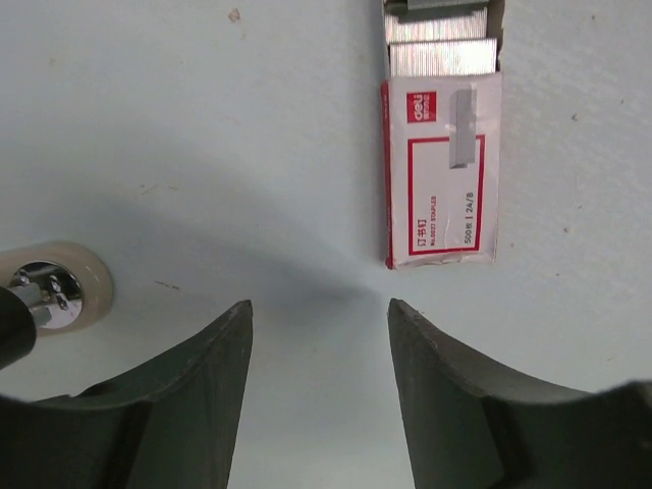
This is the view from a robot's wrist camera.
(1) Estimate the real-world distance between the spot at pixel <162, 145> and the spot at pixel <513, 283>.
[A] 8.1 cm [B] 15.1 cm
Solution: B
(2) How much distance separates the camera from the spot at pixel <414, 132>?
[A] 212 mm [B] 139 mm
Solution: B
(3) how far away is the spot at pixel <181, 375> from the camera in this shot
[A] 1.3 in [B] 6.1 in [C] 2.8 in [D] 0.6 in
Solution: C
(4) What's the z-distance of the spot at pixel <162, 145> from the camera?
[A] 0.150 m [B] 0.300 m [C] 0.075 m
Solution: A
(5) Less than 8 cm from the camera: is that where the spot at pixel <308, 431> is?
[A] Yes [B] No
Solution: B
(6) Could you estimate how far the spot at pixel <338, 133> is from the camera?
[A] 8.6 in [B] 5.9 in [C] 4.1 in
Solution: B
